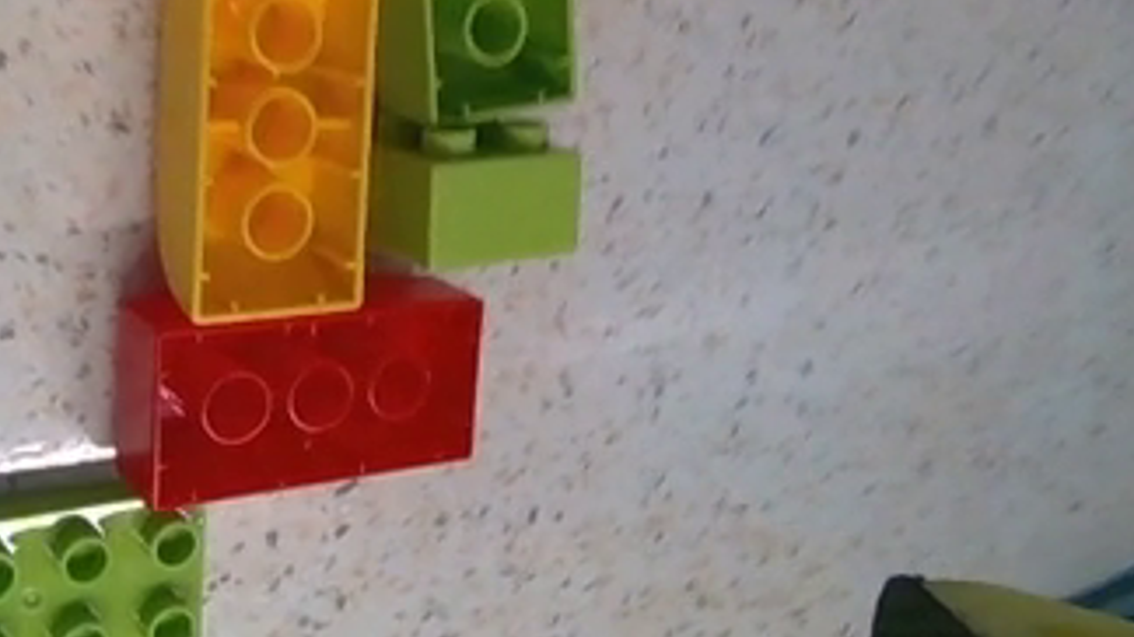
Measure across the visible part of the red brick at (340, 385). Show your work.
Actual span ≈ 6.5 cm
Endpoints: (116, 403), (476, 375)
Span in pixels = √((476 − 116)² + (403 − 375)²) = 361 px
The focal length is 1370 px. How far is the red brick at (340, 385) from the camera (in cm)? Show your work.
Depth = focal length × actual span ÷ span in pixels = 1370 × 6.5 ÷ 361 = 24.7 cm
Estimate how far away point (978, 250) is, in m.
0.359
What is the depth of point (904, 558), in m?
0.366
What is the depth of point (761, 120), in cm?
31.1
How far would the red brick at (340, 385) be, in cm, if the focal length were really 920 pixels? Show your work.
Depth = focal length × actual span ÷ span in pixels = 920 × 6.5 ÷ 361 = 16.6 cm
